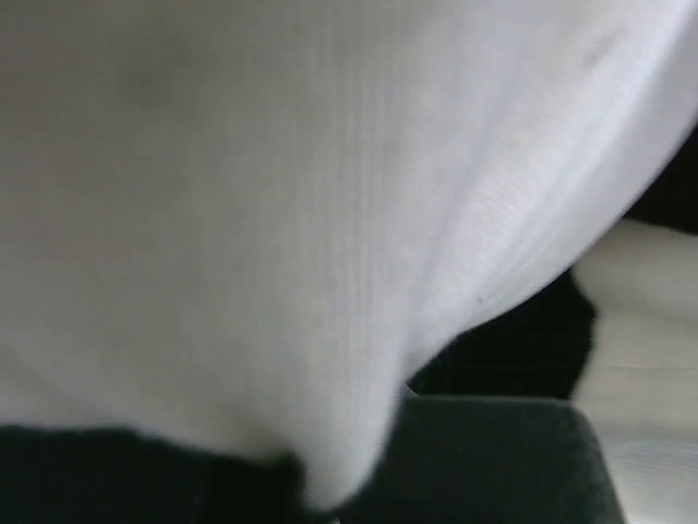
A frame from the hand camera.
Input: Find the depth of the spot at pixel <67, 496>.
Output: 2.9 cm
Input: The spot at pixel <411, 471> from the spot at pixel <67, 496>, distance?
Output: 2.4 cm
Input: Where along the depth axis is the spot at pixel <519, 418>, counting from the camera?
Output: 3.3 cm
